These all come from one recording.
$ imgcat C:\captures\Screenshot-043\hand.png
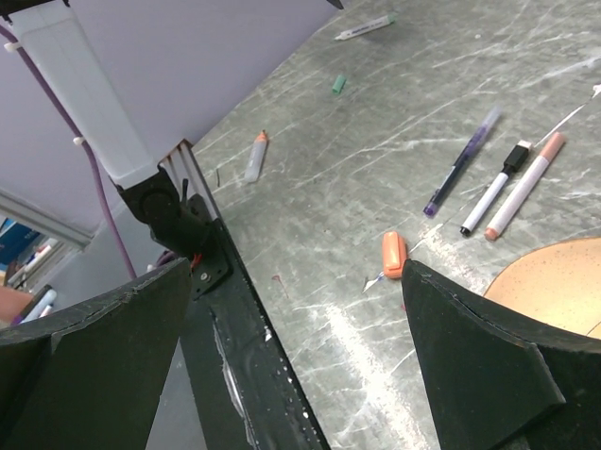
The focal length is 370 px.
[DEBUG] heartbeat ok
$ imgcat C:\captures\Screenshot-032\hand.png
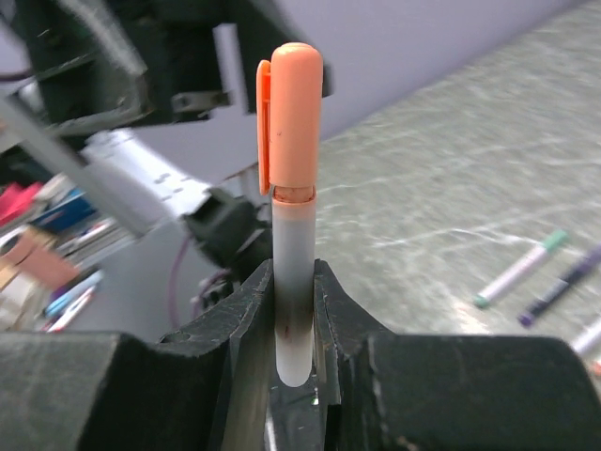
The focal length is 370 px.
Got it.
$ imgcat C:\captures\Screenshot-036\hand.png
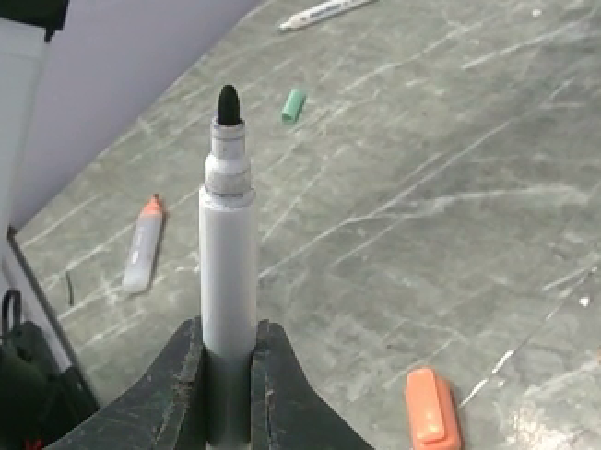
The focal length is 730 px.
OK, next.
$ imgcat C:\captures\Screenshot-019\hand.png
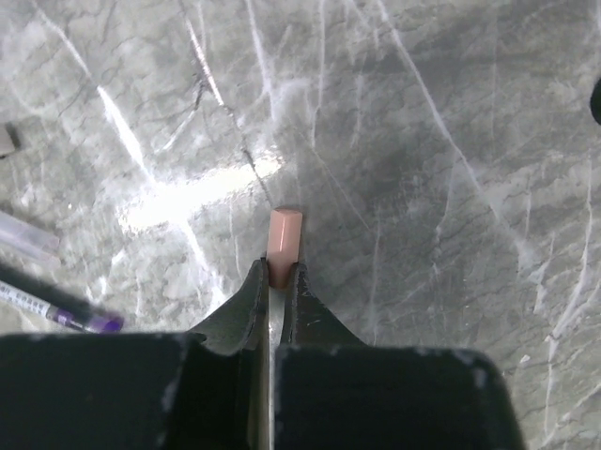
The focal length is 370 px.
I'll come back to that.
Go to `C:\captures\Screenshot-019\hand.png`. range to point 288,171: 146 millimeters
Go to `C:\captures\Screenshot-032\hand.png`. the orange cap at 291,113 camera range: 106 millimeters
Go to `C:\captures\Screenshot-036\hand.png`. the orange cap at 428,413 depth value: 369 millimeters
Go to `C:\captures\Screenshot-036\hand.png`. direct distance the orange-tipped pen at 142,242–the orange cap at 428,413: 312 millimeters
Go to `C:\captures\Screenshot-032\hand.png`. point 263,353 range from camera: 100 millimeters
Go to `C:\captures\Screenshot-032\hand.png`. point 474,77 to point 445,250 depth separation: 215 millimeters
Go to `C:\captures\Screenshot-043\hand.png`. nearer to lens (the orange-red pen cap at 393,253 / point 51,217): the orange-red pen cap at 393,253
